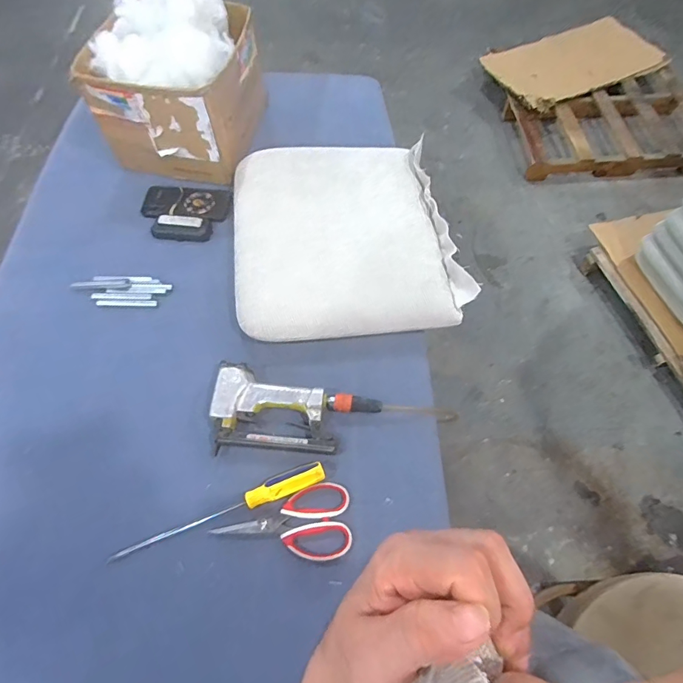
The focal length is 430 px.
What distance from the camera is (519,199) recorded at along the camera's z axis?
186.3 cm

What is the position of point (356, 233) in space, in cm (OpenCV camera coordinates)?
(3.1, -19.4, 78.3)

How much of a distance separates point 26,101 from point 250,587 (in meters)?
2.668

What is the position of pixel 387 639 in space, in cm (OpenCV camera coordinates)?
(2.2, 13.9, 19.4)

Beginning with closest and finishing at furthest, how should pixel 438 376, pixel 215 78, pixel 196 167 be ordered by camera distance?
pixel 215 78
pixel 196 167
pixel 438 376

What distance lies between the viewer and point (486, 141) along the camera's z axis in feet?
6.294

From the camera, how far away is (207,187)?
3.002 ft

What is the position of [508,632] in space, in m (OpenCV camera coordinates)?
(0.084, 0.147, 0.205)

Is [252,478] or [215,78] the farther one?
[215,78]

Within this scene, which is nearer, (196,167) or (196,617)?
(196,617)

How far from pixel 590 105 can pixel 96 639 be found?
2.704m

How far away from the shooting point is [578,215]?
1.769 meters

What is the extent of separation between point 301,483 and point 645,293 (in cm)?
150.4

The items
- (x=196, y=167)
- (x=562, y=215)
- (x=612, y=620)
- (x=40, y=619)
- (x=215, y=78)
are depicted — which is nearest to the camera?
(x=40, y=619)

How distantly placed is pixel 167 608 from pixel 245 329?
1.317ft

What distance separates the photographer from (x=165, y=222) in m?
0.848

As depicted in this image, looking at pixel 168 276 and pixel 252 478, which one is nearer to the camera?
pixel 252 478

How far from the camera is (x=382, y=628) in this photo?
19.8 cm

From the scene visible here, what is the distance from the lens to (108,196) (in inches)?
35.41

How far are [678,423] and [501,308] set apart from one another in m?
0.704

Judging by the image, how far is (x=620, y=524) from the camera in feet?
4.019

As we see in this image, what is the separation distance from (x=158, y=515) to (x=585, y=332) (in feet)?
5.052

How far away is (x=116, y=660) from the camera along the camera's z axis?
20.49 inches
